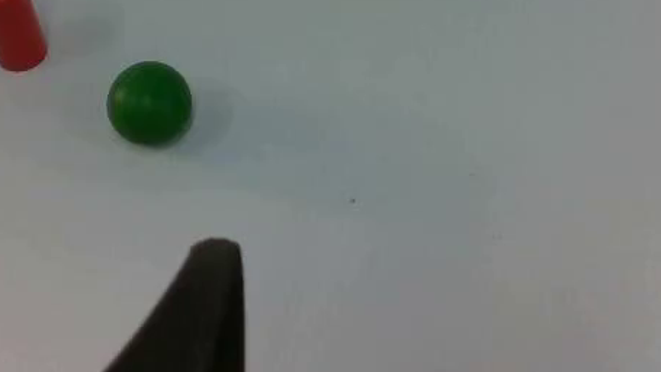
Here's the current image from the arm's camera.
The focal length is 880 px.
Question: Was the camera aimed too far left to have the cylinder at pixel (7,19) centred?
A) no B) yes
Answer: A)

Question: Suppose the green ball gets nudged to the right in the picture; would it end up more centred?
A) yes B) no
Answer: A)

Question: Pulling the green ball toward the side edge of the photo it's closest to: left or right?
A) right B) left
Answer: B)

Question: Treating the picture as a map oriented with south at the top, which is further south: the cylinder at pixel (7,19) or the green ball?
A) the green ball B) the cylinder
Answer: B)

